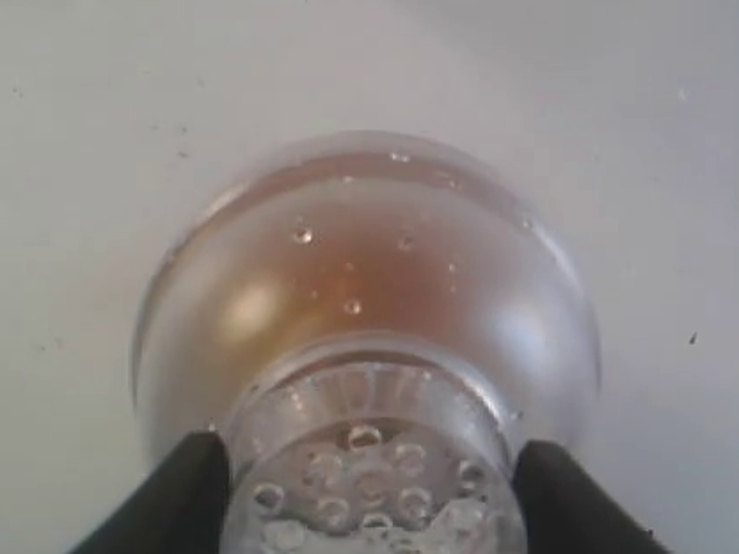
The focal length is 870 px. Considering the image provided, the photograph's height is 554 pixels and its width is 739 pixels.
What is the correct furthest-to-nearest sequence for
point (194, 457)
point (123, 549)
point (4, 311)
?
point (4, 311) → point (194, 457) → point (123, 549)

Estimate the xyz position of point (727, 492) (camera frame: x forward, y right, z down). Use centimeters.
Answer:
(34.0, 13.8, 8.3)

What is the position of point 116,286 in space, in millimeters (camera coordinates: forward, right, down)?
(326, -94, 4)

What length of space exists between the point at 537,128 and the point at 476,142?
0.079ft

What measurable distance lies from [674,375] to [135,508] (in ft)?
0.924

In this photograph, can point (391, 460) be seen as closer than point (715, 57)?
Yes

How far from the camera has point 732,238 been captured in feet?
1.124

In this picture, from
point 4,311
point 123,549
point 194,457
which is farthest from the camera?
point 4,311

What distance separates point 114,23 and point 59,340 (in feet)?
0.392

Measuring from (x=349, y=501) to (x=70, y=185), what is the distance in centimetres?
26.2

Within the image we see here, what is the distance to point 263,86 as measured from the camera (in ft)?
1.089

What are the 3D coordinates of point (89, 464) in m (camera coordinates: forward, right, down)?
(0.324, -0.104, 0.070)

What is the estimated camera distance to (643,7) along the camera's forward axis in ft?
1.124

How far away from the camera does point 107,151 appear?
0.328 meters

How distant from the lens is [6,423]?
12.69 inches

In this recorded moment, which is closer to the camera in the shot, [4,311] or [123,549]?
[123,549]

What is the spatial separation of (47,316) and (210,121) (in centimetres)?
9.5

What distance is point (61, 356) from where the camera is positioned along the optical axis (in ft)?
1.064

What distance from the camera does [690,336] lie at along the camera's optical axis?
1.118ft

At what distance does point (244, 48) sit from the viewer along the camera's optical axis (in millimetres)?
332

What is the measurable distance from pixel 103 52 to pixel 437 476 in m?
0.270

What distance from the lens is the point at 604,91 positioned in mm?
341
